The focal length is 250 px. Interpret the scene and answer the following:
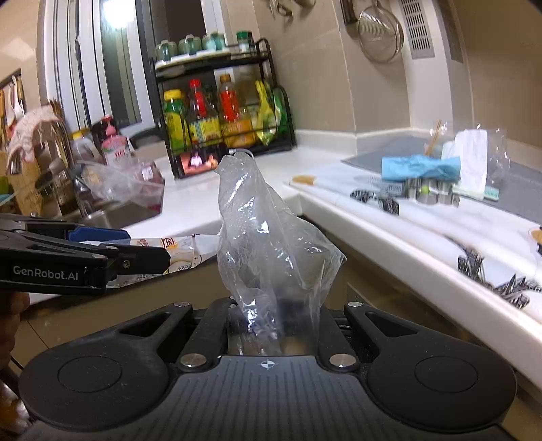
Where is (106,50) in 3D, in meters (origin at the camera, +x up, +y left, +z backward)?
(0.710, 0.657, -0.671)

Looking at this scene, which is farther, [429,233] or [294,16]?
[294,16]

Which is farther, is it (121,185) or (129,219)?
(129,219)

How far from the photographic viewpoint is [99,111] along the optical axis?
76.9 cm

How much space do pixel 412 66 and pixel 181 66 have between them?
68.3cm

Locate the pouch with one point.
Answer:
(183, 251)

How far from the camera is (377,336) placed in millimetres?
65

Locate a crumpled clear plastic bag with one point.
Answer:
(271,244)

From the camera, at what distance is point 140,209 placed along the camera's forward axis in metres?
0.708

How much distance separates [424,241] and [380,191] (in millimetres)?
126

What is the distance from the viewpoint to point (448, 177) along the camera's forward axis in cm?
31.5

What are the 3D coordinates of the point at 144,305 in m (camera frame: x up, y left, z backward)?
(-0.136, 0.221, -0.394)

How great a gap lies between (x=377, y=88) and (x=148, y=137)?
2.630 ft

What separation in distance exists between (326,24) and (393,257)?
0.575m

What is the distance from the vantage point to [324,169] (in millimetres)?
471

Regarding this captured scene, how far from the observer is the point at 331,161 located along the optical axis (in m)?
0.570

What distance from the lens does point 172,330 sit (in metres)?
0.069

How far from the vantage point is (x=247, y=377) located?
0.050m
